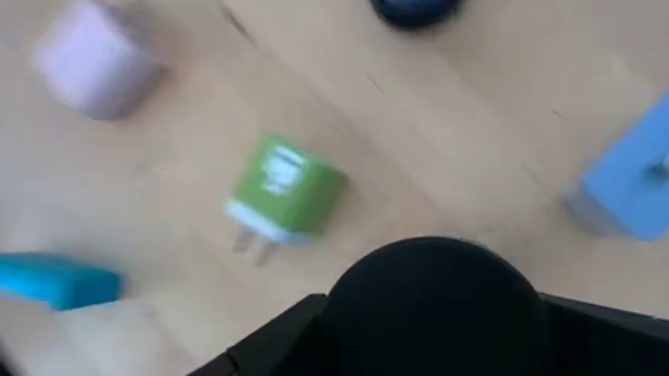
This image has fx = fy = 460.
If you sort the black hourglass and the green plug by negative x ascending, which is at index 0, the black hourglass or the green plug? the black hourglass
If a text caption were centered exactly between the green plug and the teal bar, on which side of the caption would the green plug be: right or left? right
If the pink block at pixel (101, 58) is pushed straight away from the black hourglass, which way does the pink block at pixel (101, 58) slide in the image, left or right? left
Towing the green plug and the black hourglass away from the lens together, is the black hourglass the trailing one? yes
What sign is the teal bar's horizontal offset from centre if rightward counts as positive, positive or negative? negative
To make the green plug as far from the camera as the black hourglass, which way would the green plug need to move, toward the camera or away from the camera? toward the camera
